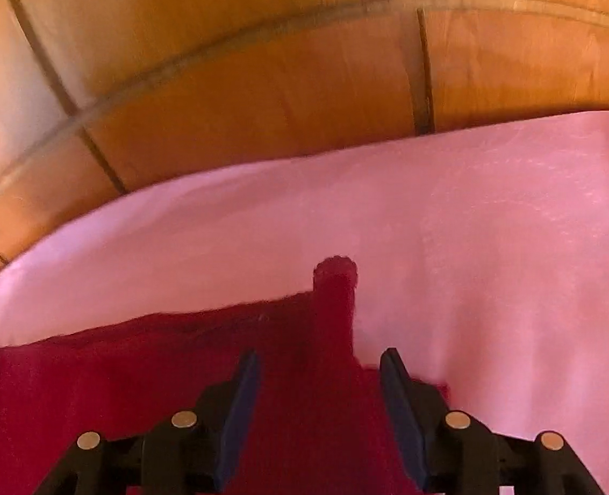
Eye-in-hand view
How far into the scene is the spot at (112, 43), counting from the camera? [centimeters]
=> 22.6
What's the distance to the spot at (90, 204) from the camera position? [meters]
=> 0.377
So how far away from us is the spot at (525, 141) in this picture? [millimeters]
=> 243
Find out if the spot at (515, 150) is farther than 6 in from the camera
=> Yes
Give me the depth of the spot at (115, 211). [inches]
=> 13.6
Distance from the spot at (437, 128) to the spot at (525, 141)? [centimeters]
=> 10.0
